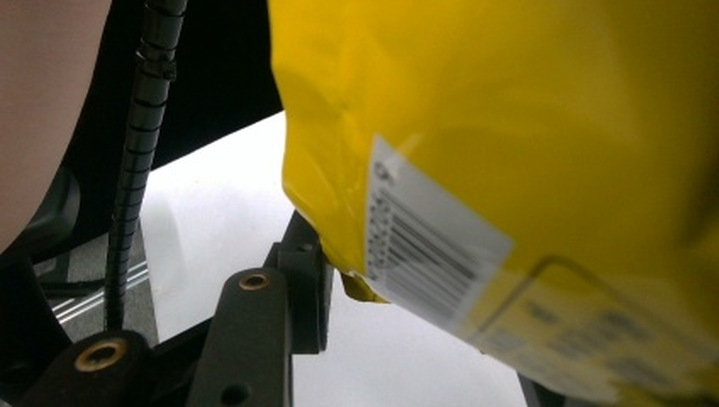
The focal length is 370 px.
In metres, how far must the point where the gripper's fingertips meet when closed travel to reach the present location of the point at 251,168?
0.26

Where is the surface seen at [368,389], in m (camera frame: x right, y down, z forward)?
(0.005, 0.102, 0.201)

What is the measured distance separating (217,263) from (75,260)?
4.265ft

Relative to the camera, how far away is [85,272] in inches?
47.22

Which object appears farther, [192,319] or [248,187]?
[248,187]

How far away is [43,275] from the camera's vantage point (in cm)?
122.6

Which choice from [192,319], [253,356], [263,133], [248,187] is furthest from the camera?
[263,133]

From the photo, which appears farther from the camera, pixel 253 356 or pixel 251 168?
pixel 251 168

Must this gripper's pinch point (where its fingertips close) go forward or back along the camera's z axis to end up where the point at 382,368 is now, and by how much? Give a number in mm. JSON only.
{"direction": "forward", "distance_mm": 95}

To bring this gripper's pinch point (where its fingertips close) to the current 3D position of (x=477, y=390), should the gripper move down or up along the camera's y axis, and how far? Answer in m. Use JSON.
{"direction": "down", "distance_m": 0.091}

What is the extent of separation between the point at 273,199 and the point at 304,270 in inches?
9.48

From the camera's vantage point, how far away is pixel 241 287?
0.244 ft

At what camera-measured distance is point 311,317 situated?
8.5 cm

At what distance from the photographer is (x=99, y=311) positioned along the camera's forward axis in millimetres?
1105

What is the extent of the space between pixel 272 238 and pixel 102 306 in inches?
44.59

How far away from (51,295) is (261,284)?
145.8 centimetres

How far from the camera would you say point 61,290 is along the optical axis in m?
1.15

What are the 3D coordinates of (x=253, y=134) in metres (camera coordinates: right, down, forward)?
(-0.110, -0.071, 0.384)

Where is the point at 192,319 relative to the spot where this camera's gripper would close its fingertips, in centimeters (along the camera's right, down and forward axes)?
(-12.4, 7.4, 14.2)

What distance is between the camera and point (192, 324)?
251 millimetres

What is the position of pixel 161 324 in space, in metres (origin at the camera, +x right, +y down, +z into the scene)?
(-0.138, 0.085, 0.257)

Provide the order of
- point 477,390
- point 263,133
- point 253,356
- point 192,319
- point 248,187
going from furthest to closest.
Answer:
point 263,133
point 248,187
point 192,319
point 477,390
point 253,356

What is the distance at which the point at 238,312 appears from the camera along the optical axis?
0.07 metres

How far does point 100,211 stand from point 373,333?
119.5cm

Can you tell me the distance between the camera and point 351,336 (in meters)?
0.22

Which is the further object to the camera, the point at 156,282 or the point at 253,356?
the point at 156,282

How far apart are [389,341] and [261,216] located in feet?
0.49
